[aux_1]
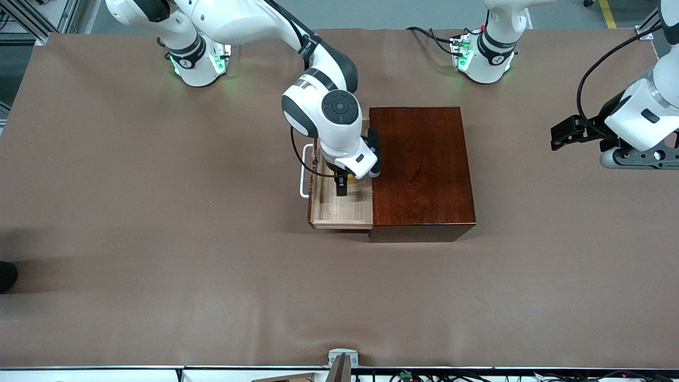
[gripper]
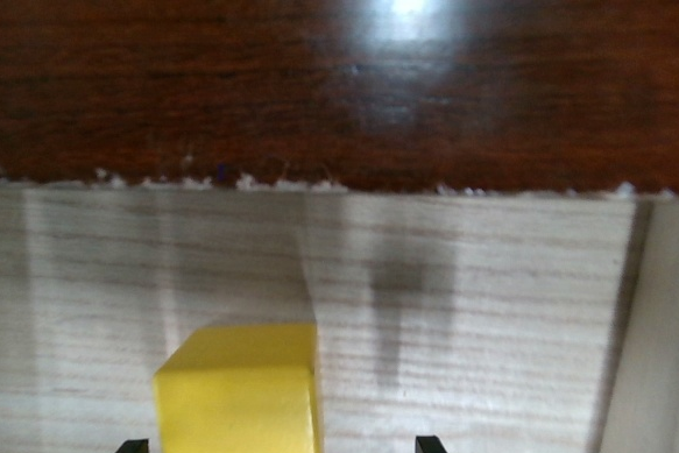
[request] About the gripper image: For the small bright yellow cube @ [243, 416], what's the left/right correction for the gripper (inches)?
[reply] 0.4 inches to the left
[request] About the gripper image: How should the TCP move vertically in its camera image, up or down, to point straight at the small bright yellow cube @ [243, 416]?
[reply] up
